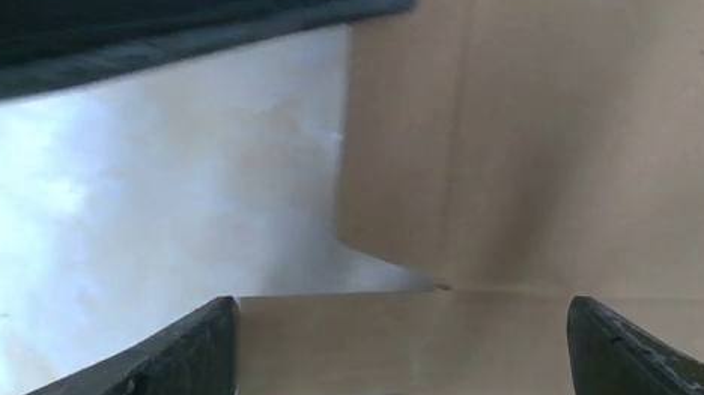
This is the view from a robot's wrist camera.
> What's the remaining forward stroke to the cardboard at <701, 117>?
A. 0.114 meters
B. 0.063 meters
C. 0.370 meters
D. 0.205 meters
B
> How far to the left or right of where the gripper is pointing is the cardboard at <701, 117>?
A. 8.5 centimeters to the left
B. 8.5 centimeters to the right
B
